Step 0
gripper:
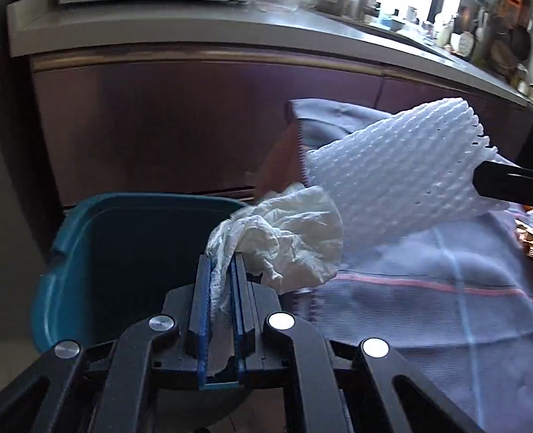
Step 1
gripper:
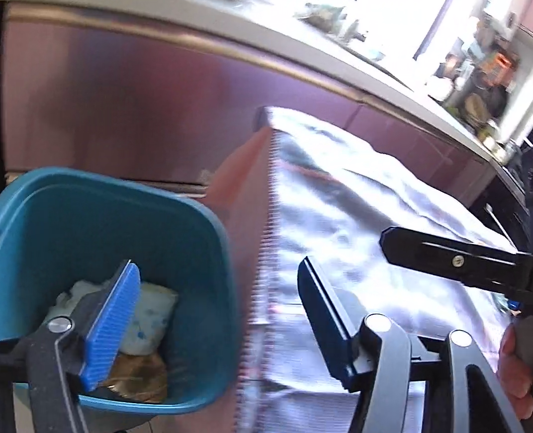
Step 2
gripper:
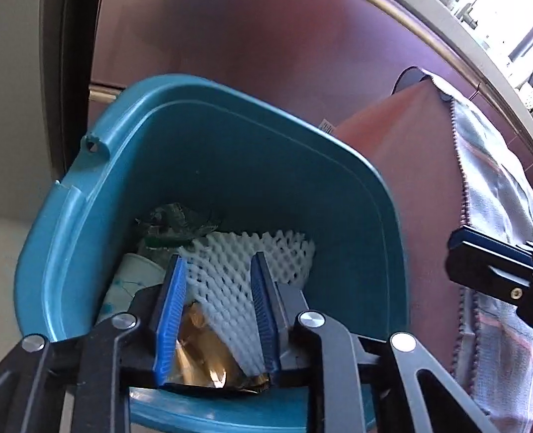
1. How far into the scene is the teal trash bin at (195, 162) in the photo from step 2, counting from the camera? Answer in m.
0.225 metres
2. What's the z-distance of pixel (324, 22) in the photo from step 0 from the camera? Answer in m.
0.631 metres
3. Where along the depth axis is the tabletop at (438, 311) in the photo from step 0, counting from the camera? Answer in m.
0.188 metres
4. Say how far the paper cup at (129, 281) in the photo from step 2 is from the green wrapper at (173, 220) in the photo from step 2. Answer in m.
0.066 metres
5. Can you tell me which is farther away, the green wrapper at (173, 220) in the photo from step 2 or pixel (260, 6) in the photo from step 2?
Pixel (260, 6) in the photo from step 2
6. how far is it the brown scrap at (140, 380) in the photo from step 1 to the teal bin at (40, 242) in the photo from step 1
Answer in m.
0.163 metres
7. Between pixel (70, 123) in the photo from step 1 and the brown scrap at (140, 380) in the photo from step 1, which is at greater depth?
Pixel (70, 123) in the photo from step 1
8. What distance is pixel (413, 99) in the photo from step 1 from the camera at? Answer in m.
0.728 metres
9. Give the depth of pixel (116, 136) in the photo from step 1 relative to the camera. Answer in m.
0.472 metres
